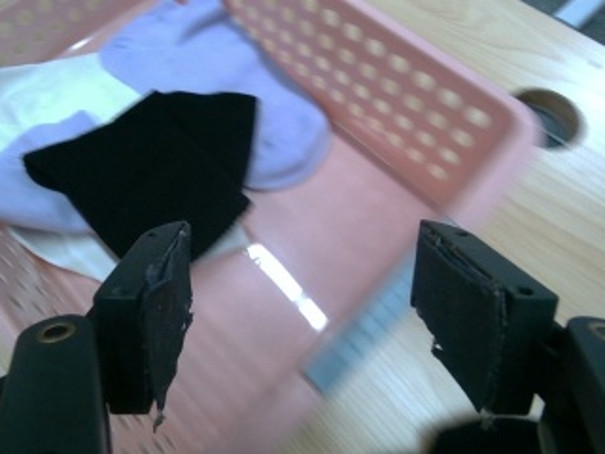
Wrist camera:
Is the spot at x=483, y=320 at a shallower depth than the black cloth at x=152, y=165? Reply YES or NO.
YES

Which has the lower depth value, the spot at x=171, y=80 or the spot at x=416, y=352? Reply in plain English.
The spot at x=416, y=352 is closer to the camera.

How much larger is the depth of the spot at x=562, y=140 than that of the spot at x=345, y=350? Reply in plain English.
By about 141 mm.

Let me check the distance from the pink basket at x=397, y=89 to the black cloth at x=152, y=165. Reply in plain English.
Approximately 139 mm.

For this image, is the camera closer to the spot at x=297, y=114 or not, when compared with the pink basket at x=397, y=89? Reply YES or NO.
NO

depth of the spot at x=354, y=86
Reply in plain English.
I'd say 237 mm.

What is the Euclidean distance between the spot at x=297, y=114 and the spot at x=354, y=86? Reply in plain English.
approx 42 mm

